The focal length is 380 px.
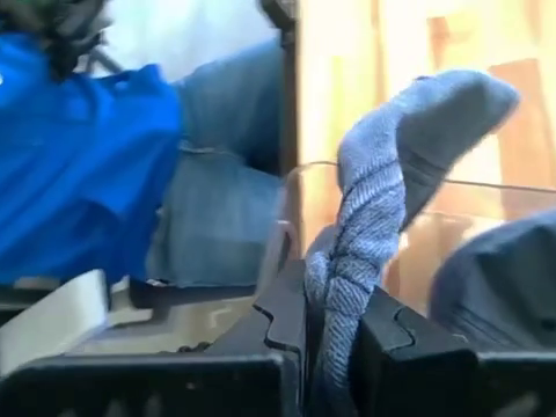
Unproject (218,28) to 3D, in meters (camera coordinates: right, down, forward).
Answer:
(-0.260, -0.791, 1.651)

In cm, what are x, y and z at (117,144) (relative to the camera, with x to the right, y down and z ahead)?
(-26.3, -10.6, 62.0)

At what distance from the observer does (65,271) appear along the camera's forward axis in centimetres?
64.3

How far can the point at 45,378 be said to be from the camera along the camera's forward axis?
0.034 meters

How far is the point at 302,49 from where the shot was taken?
423 mm

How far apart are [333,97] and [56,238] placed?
1.677 feet

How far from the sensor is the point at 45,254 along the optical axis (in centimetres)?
62.5

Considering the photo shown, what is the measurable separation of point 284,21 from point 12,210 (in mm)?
483

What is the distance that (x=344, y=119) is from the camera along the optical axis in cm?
38.8

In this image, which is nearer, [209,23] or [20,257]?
[20,257]

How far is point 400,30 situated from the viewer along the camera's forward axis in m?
0.375

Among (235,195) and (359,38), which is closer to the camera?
(359,38)

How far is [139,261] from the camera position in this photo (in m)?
0.704

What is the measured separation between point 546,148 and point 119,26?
216.9 cm

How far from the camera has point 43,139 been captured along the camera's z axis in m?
0.597

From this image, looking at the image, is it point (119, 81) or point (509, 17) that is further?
point (119, 81)

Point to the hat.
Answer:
(372, 232)

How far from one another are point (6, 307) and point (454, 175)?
0.692m
